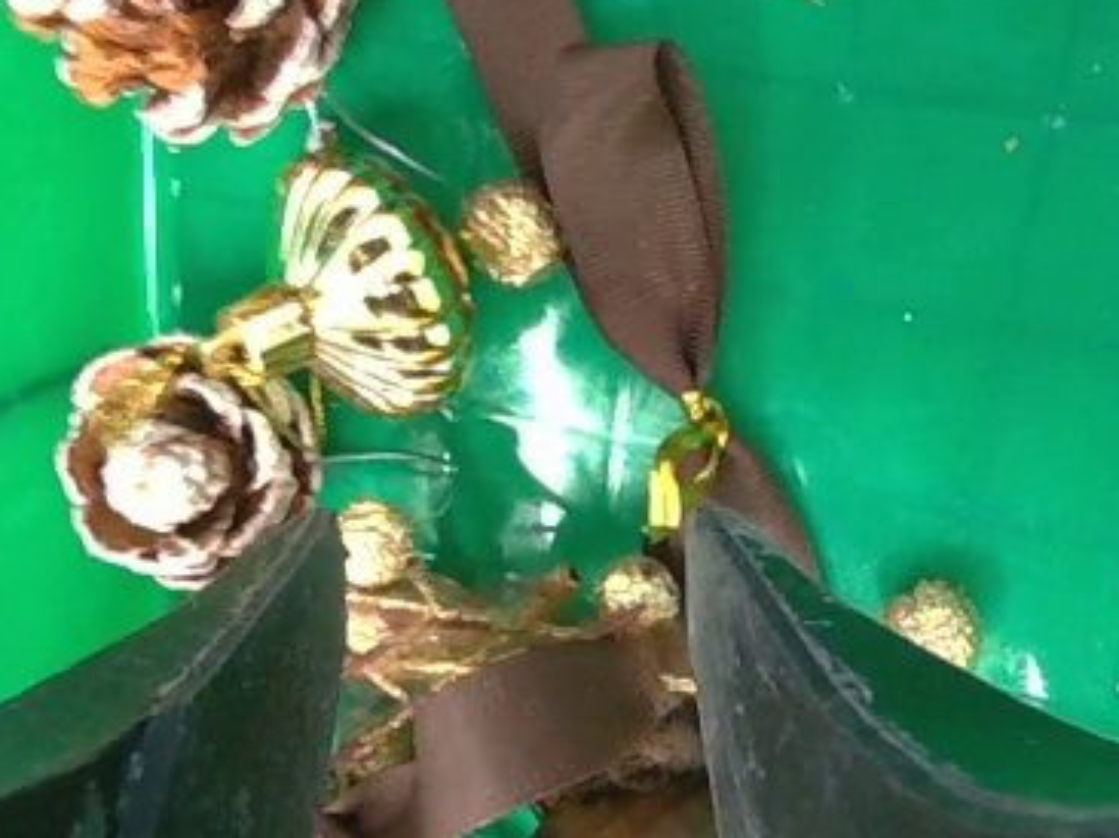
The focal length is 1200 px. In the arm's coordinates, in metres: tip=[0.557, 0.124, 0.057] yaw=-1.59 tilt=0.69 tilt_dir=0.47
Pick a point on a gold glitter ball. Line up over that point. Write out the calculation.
Gold glitter ball: at (934, 616)
Going straight down, the gripper lands at: (602, 449)
Error right in the image ≈ 0.050 m
Error up in the image ≈ -0.018 m
Image right, in the arm's axes = (cos(yaw), sin(yaw)) = (cos(-1.59), sin(-1.59)) = (-0.019, -1.000)
Image up, in the arm's axes = (-sin(yaw), cos(yaw)) = (1.000, -0.019)
Move = error right * image right + error up * image up = 0.050 * (-0.019, -1.000) + (-0.018) * (1.000, -0.019) = (-0.019, -0.050) m
Target = tip + move = (0.557, 0.124) + (-0.019, -0.050) = (0.538, 0.074) m
Distance to move = sqrt((-0.019)^2 + (-0.050)^2) = 0.053 m
Lined up already (within 0.02 m)? 0.053 >= 0.02, so no
